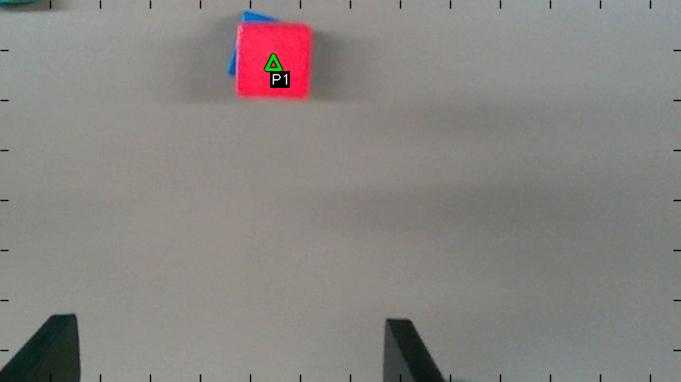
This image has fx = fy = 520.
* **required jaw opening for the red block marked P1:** 4.8 centimeters
